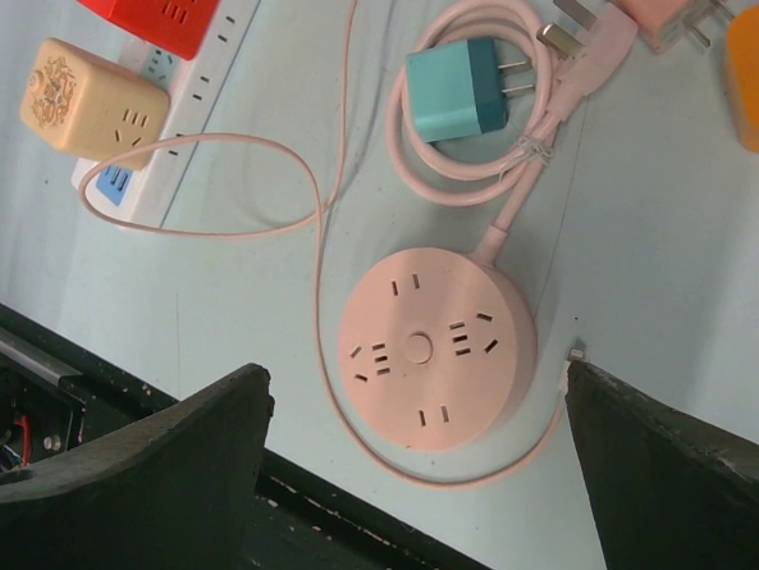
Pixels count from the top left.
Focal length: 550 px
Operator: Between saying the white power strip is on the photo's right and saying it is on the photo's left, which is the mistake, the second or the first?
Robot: the first
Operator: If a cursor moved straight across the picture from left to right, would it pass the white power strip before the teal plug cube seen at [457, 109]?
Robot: yes
